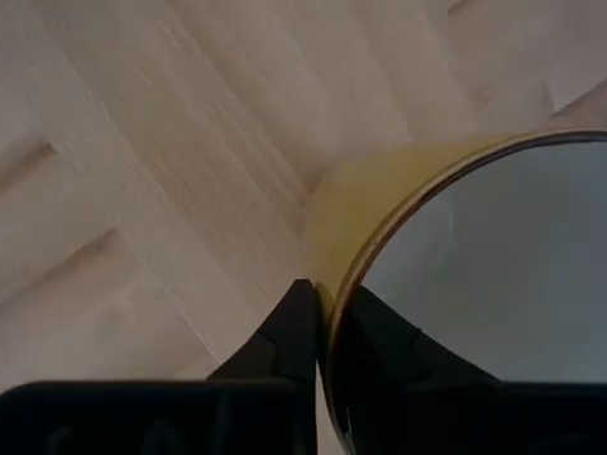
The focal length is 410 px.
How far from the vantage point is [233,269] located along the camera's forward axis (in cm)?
19.7

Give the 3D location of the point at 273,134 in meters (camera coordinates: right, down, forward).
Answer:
(-0.014, -0.042, 0.187)

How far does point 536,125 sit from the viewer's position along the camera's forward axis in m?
0.40

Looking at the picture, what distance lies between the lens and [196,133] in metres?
0.18

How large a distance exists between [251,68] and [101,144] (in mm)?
72

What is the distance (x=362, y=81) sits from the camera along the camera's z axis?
0.632 ft

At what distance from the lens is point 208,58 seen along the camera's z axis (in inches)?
6.77

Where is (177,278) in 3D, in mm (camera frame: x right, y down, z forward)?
(-60, 24, 192)

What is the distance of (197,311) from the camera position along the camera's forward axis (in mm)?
199

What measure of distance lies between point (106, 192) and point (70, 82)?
0.05 meters

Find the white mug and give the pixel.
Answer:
(515, 278)

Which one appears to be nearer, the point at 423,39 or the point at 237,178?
the point at 237,178

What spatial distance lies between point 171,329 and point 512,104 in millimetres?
371

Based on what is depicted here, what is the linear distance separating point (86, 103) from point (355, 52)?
0.391 ft

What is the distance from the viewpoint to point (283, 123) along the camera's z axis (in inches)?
7.37

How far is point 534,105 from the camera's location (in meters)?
0.39

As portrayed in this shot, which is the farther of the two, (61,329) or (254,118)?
(61,329)

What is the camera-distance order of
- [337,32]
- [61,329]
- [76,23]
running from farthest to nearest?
1. [61,329]
2. [337,32]
3. [76,23]
